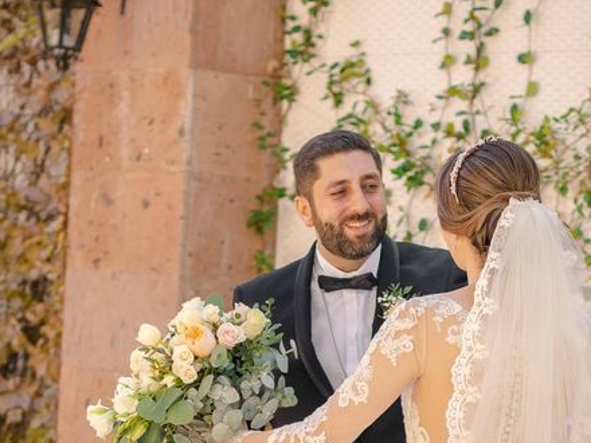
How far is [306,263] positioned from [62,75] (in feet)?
9.08

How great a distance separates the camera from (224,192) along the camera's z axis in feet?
16.6

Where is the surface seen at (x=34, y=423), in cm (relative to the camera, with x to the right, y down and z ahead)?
(-127, 98, 596)

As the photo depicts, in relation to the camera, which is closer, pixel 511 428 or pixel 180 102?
pixel 511 428

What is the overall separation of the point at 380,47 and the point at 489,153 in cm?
257

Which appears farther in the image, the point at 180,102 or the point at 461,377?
the point at 180,102

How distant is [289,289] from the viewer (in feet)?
11.3

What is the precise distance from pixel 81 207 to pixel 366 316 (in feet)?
7.02

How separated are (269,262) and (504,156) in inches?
106

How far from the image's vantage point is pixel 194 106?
4.95 metres

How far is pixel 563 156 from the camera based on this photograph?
454 centimetres

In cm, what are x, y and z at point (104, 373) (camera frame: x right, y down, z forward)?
(-79, 63, 508)

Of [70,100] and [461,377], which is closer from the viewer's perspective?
[461,377]

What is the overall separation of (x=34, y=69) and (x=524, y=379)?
13.7ft

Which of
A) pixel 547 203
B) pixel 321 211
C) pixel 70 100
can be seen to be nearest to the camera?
pixel 321 211

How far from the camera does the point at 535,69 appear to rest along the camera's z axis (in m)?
4.65

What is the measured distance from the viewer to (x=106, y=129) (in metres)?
5.13

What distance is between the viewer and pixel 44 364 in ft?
19.5

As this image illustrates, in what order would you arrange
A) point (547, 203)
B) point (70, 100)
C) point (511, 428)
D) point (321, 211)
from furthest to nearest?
point (70, 100)
point (547, 203)
point (321, 211)
point (511, 428)

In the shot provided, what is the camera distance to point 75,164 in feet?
17.1

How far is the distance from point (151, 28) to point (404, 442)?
2.45 metres

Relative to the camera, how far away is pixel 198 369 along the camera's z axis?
2733 millimetres

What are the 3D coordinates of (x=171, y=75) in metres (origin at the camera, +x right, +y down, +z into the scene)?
(-0.50, -0.59, 4.99)
